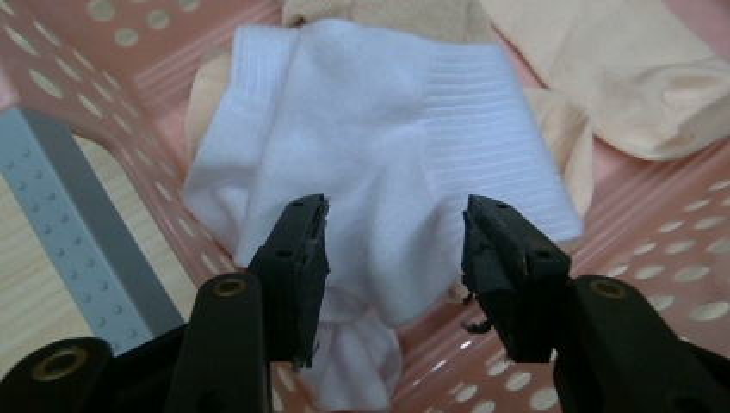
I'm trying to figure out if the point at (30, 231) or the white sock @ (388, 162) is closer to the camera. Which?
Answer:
the white sock @ (388, 162)
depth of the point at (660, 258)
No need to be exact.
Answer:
13 cm
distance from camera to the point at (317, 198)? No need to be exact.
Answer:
9 cm
